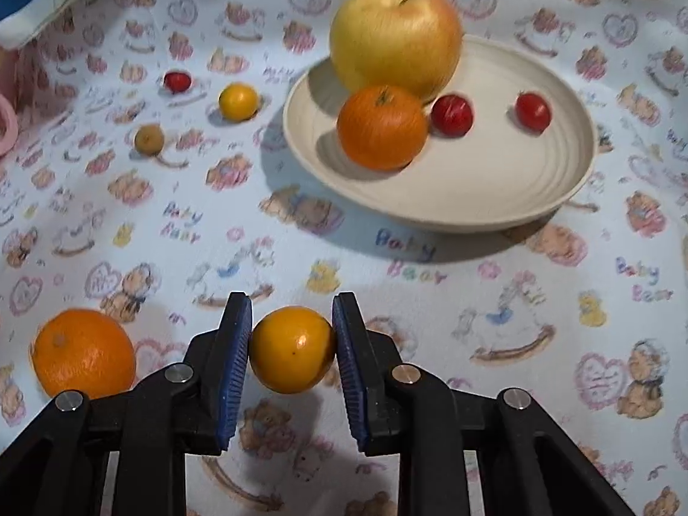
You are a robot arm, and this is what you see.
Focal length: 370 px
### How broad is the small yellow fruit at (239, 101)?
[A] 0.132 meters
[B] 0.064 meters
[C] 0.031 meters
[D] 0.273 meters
C

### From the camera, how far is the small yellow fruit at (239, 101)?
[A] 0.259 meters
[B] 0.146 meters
A

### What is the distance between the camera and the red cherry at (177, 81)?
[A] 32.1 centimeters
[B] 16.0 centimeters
A

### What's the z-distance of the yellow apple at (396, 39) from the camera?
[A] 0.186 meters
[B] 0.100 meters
A

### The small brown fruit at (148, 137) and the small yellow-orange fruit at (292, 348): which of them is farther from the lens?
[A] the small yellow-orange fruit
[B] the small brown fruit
B

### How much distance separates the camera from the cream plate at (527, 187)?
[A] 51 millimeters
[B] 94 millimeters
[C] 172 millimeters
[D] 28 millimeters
C

